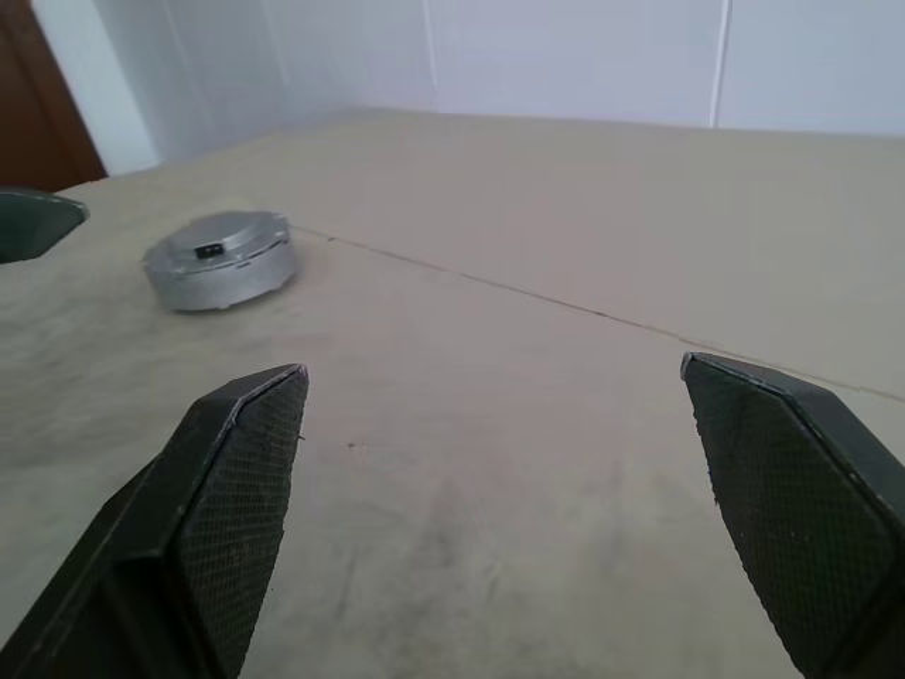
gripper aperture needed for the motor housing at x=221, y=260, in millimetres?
~89 mm

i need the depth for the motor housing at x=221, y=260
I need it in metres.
~0.326 m

